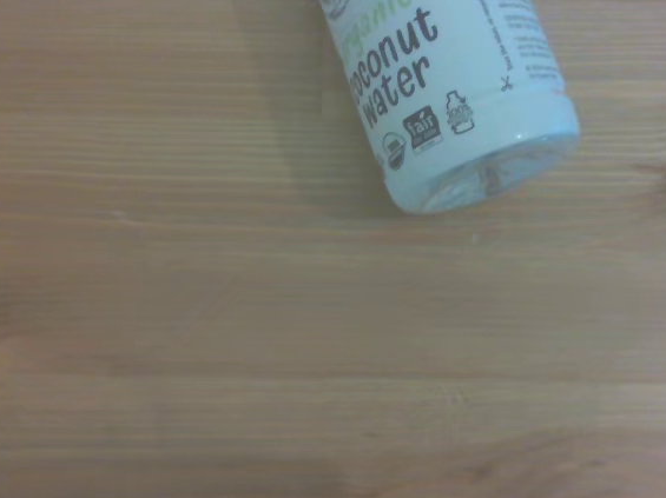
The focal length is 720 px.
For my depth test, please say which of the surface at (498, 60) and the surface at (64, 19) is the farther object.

The surface at (64, 19) is further away.

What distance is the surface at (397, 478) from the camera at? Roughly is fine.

Around 0.24 m.

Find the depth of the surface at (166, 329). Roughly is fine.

It's roughly 0.25 m from the lens.

